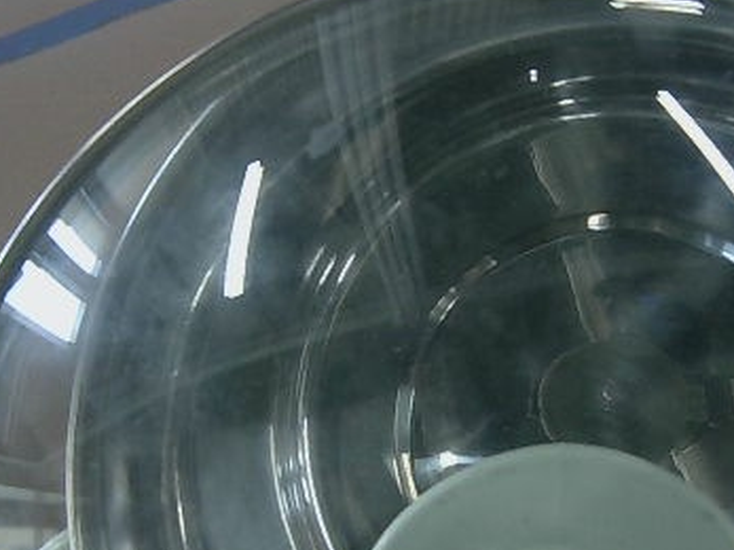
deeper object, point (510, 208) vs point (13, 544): Point (510, 208).
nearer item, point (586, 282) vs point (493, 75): Point (493, 75).
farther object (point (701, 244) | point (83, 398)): Point (701, 244).
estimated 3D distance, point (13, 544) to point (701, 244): 19.2 cm.
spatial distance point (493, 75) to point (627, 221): 7.2 cm.
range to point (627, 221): 27.6 cm.
